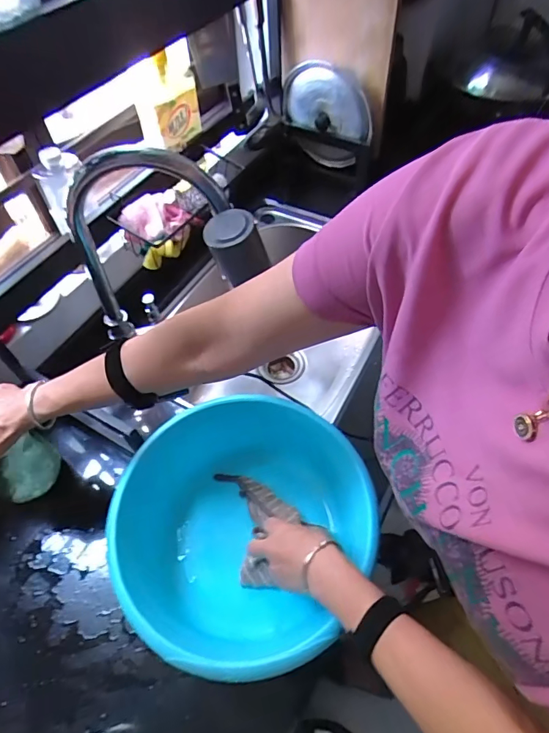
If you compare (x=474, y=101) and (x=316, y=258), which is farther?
(x=474, y=101)

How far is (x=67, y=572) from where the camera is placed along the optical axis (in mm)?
589

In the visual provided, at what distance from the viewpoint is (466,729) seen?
0.977ft

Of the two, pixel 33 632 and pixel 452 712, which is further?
pixel 33 632

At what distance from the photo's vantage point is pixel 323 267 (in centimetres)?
32.4

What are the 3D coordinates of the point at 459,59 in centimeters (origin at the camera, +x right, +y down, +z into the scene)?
(48.8, -81.1, 114.4)

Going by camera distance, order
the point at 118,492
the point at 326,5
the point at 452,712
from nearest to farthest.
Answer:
1. the point at 452,712
2. the point at 118,492
3. the point at 326,5

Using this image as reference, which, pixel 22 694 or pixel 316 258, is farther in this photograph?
pixel 22 694

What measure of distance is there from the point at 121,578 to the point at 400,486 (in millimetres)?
331

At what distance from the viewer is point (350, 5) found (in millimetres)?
799

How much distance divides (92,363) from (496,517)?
395 mm

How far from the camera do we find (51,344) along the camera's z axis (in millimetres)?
730

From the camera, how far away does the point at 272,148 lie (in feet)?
3.23

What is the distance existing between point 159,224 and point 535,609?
2.214ft

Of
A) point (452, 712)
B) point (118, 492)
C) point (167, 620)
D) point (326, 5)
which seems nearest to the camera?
point (452, 712)

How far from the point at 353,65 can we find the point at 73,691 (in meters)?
1.10

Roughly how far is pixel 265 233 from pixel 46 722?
916 millimetres

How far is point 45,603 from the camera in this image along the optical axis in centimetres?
56.8

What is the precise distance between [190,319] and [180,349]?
0.03m

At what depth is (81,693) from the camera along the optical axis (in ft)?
1.68

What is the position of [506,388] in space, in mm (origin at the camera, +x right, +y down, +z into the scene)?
(136, 13, 255)

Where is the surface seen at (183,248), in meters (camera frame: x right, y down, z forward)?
(-0.156, -0.203, 0.745)

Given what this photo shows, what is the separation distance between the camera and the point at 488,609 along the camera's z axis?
0.916 ft
